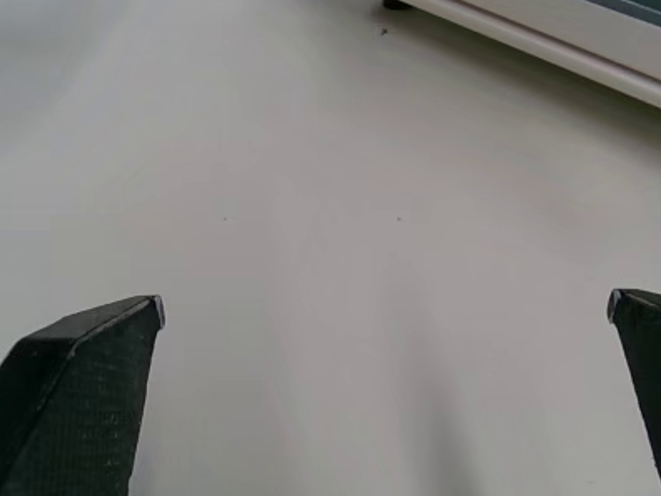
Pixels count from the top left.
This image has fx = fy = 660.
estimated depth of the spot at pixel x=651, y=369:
0.089 metres.
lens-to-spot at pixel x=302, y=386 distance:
0.180 metres.
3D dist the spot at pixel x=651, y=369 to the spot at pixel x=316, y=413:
0.101 metres.
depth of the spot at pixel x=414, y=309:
0.196 metres.
